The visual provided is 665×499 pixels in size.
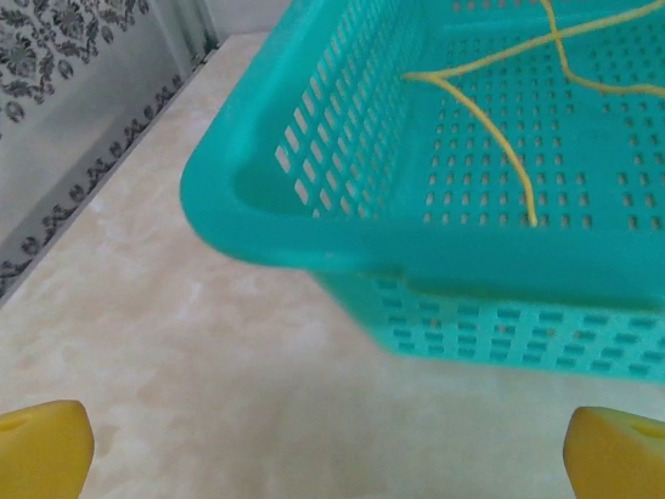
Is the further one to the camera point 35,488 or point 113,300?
point 113,300

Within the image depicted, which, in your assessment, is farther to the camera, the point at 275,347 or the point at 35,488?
the point at 275,347

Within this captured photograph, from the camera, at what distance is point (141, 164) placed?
33.3 cm

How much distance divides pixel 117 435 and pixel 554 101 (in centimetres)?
28.5

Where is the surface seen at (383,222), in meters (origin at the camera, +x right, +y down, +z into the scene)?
(0.010, -0.005, 0.098)

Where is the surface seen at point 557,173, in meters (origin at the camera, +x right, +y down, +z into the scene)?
(0.112, -0.038, 0.239)

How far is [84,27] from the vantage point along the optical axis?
0.389 metres

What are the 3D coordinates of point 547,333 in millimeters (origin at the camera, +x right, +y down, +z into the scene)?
(61, 24, 137)

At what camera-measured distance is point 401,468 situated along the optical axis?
0.165 meters

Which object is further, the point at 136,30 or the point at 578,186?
the point at 136,30

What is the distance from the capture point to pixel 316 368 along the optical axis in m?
0.198

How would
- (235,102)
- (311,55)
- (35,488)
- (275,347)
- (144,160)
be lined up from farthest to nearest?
(144,160) > (275,347) > (311,55) > (235,102) > (35,488)

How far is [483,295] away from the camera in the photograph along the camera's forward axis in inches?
3.56

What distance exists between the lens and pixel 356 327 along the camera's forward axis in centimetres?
20.7

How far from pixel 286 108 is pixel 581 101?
201 millimetres

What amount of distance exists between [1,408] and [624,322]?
24.9 cm

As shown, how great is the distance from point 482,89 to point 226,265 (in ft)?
0.628

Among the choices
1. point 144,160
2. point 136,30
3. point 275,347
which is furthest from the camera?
point 136,30

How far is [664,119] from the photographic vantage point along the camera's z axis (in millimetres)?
253

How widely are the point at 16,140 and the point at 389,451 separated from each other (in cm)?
34.0

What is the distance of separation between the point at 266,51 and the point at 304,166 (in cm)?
4.2

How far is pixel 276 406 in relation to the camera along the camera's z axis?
189 mm

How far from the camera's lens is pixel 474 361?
0.587 feet
